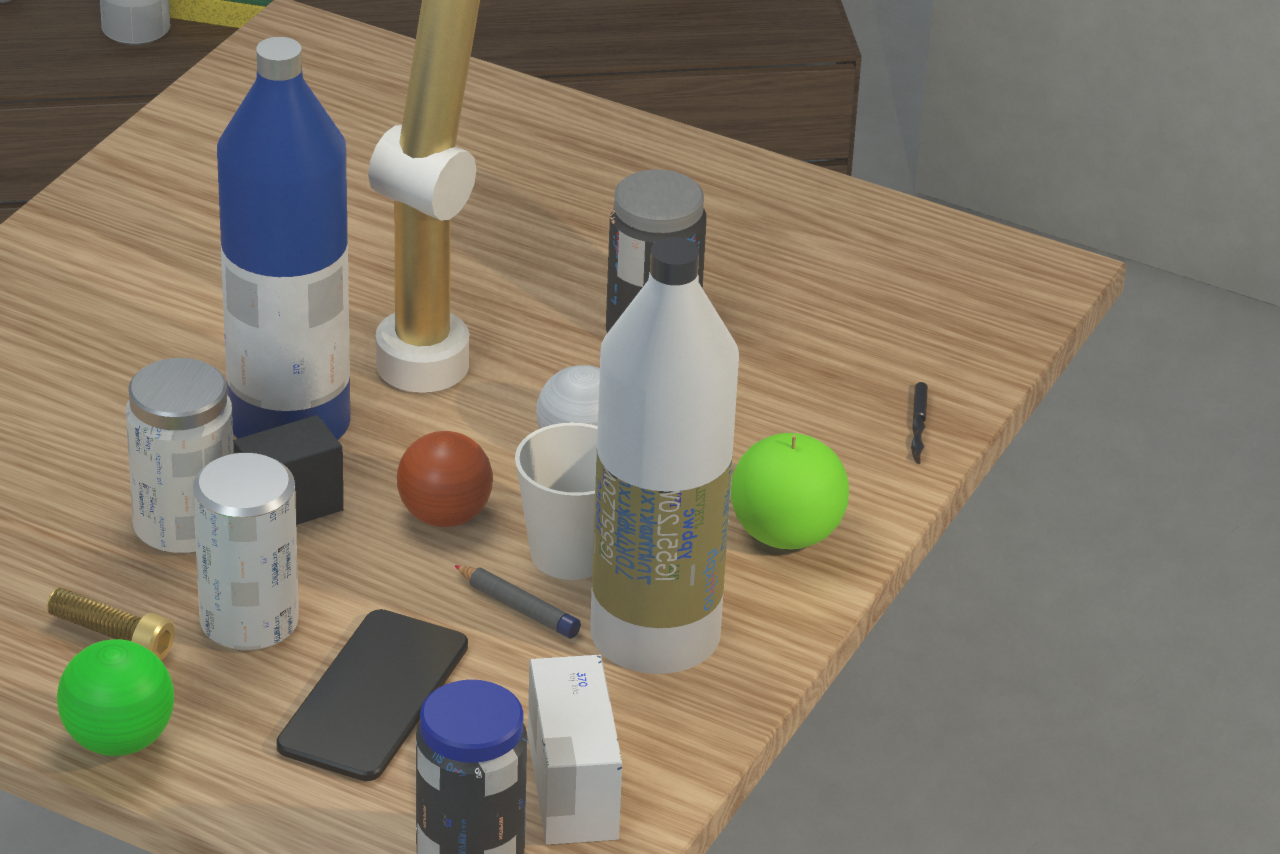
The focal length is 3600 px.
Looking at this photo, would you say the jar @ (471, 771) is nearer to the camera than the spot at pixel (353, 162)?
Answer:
Yep.
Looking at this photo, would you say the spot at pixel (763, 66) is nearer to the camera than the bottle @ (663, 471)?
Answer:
Nope.
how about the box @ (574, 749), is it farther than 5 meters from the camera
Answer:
Nope.
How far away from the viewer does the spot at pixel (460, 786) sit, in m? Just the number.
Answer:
2.17
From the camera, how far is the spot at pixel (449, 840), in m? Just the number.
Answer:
2.20
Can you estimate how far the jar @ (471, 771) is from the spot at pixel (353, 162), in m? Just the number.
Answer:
0.83
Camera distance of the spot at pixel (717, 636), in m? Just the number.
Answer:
2.41
